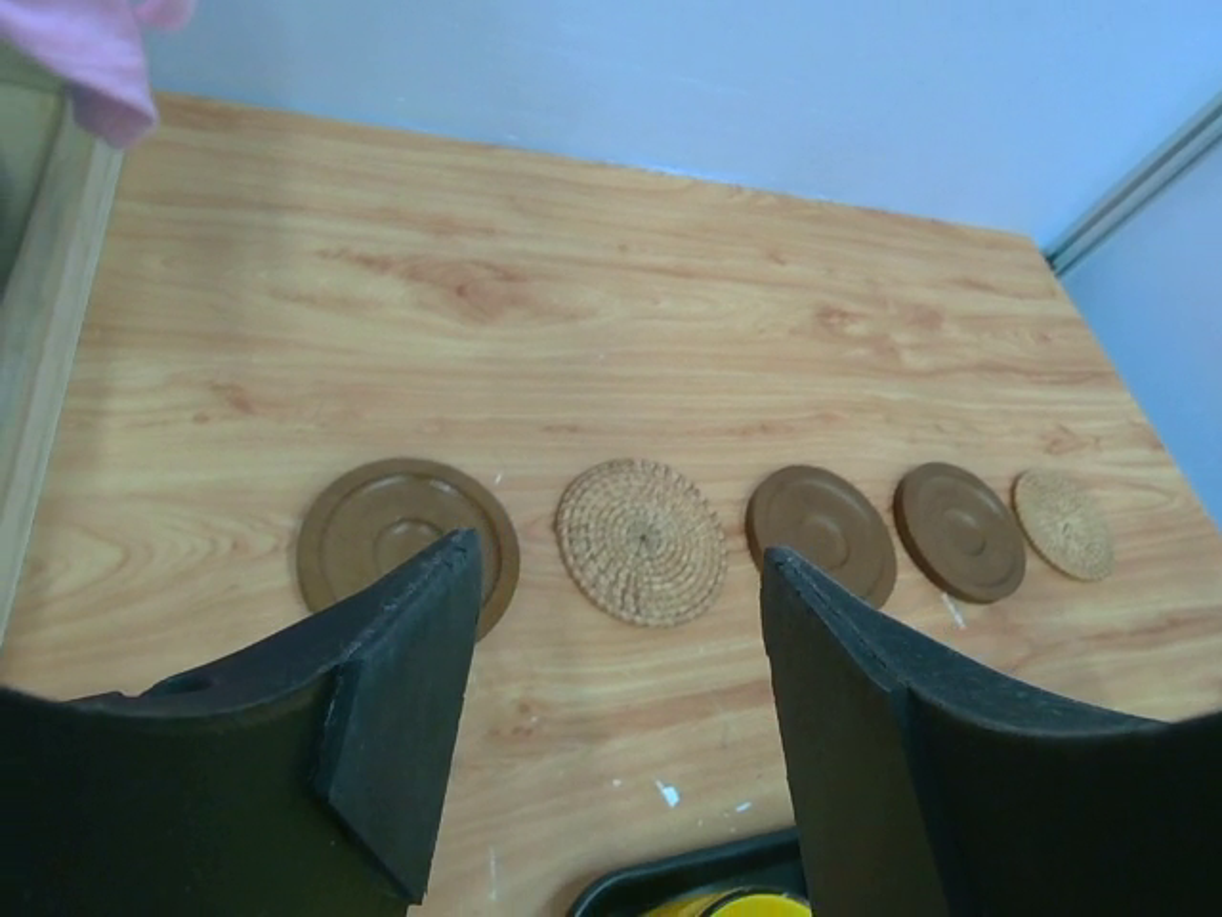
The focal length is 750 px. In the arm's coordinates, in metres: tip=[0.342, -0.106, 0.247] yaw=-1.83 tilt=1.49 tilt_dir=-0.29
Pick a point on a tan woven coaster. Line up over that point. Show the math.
Tan woven coaster: at (642, 543)
Spot straight below the gripper: (433, 791)
Gap right in the image: about 0.096 m
Gap up in the image: about 0.144 m
Image right, in the arm's axes = (cos(yaw), sin(yaw)) = (cos(-1.83), sin(-1.83)) = (-0.256, -0.967)
Image up, in the arm's axes = (-sin(yaw), cos(yaw)) = (0.967, -0.256)
Move = gap right * image right + gap up * image up = 0.096 * (-0.256, -0.967) + 0.144 * (0.967, -0.256) = (0.115, -0.130) m
New position = tip + move = (0.342, -0.106) + (0.115, -0.130) = (0.457, -0.236) m
Length of the move = sqrt(0.115^2 + (-0.130)^2) = 0.174 m
Lined up before moving (within 0.02 m)? 0.174 >= 0.02, so no
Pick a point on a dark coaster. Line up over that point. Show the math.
Dark coaster: at (808, 511)
Spot straight below the gripper: (433, 791)
Gap right in the image: about 0.213 m
Gap up in the image: about 0.192 m
Image right, in the arm's axes = (cos(yaw), sin(yaw)) = (cos(-1.83), sin(-1.83)) = (-0.256, -0.967)
Image up, in the arm's axes = (-sin(yaw), cos(yaw)) = (0.967, -0.256)
Move = gap right * image right + gap up * image up = 0.213 * (-0.256, -0.967) + 0.192 * (0.967, -0.256) = (0.131, -0.255) m
New position = tip + move = (0.342, -0.106) + (0.131, -0.255) = (0.473, -0.361) m
Length of the move = sqrt(0.131^2 + (-0.255)^2) = 0.287 m
Lined up before moving (within 0.02 m)? 0.287 >= 0.02, so no
